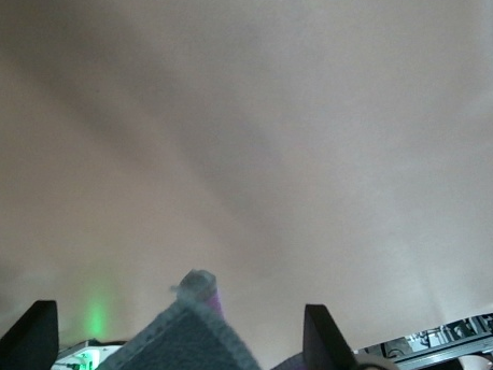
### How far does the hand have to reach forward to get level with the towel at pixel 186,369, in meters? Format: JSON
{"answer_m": 0.006}

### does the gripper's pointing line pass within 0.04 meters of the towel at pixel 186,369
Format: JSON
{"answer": true}

